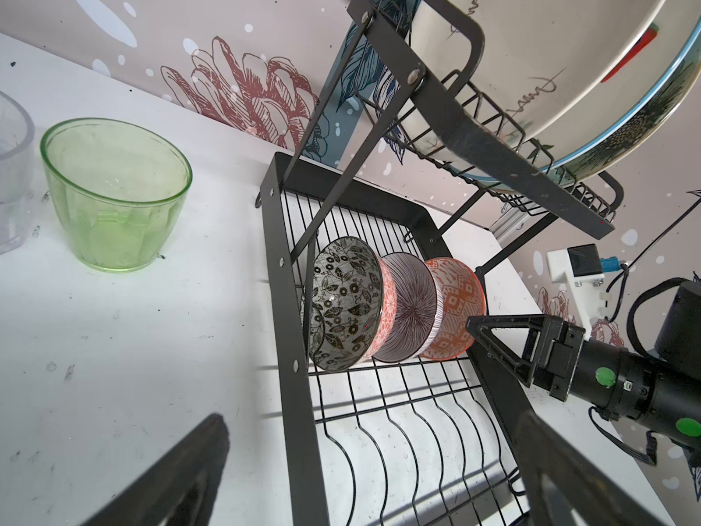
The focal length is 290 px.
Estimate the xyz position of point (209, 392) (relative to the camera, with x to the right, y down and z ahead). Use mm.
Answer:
(-112, 96, 247)

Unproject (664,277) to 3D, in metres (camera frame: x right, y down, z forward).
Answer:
(0.647, 0.028, 0.564)

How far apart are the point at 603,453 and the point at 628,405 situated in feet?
1.194

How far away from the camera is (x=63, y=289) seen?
0.239 meters

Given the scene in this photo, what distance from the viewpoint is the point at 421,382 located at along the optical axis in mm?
350

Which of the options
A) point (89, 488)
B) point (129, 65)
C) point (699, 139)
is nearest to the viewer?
point (89, 488)

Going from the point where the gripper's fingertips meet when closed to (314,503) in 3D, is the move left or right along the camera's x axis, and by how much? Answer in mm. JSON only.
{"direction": "left", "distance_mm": 27}

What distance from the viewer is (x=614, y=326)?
62.6 cm

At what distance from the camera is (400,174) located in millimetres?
671

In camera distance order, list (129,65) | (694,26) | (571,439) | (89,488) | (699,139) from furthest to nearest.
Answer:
(699,139) > (571,439) > (129,65) > (89,488) > (694,26)

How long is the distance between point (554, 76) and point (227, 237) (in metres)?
0.327

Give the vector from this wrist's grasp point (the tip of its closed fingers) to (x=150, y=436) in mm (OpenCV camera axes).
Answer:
(-141, 62, 119)

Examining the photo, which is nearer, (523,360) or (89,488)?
(89,488)

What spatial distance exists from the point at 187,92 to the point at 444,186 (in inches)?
22.08

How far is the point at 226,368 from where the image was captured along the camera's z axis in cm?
26.4

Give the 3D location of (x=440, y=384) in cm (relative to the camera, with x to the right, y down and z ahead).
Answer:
(11.3, 14.0, 36.2)

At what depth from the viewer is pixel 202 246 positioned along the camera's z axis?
0.321m

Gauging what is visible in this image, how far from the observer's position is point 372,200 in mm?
476

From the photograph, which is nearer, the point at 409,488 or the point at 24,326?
the point at 24,326

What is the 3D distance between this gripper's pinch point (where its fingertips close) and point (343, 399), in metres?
0.219

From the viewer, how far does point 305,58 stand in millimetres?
466

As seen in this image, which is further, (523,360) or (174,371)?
(523,360)

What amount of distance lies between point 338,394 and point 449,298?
0.159 metres

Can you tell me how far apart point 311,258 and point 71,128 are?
18.5 cm

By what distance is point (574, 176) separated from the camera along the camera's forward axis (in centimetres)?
22.0

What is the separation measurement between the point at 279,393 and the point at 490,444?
273mm

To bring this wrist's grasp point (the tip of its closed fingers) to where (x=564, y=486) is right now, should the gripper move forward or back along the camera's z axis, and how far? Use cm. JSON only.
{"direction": "back", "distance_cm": 2.6}
